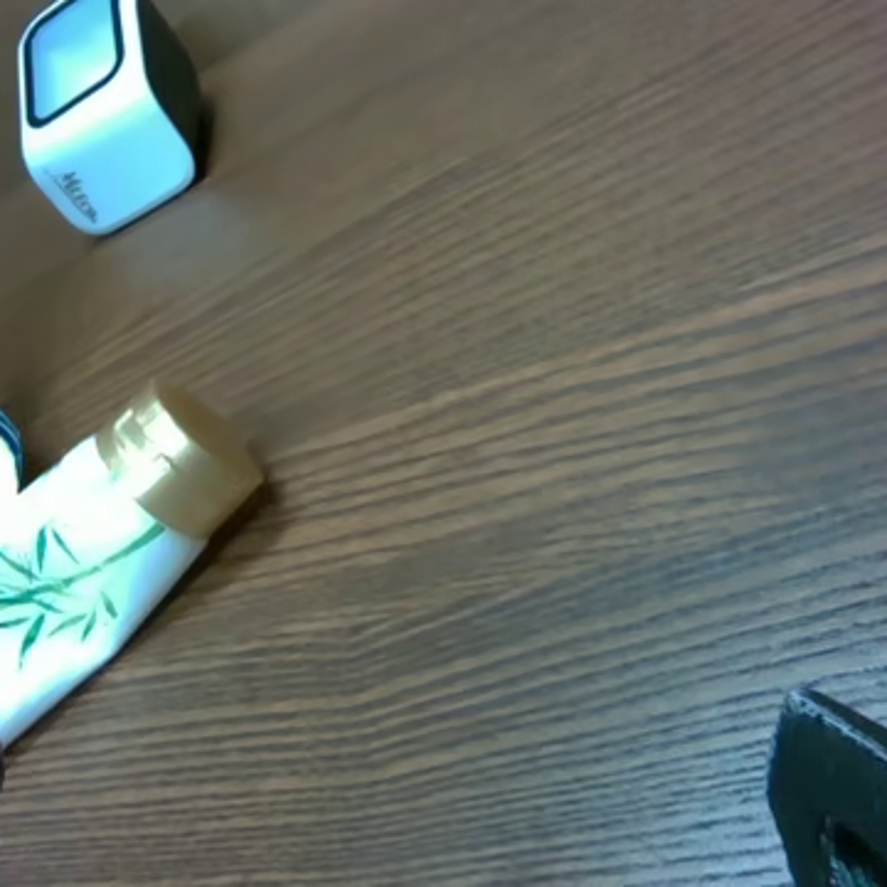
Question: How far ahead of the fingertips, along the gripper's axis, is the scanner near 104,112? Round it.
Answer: About 38 cm

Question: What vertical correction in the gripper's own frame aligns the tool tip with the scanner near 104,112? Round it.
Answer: Up by 5 cm

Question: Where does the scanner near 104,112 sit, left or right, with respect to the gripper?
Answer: Left

